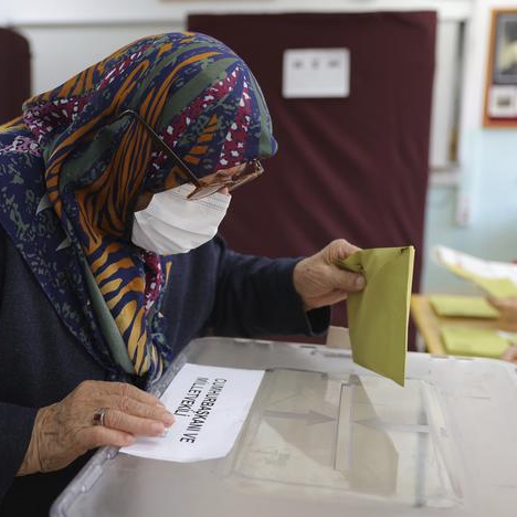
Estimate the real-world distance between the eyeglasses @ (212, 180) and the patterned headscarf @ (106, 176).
about 11.0 cm
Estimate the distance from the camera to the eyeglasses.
about 109.7 cm
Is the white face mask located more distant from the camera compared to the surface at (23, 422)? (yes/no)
yes
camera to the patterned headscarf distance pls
about 109.9 cm
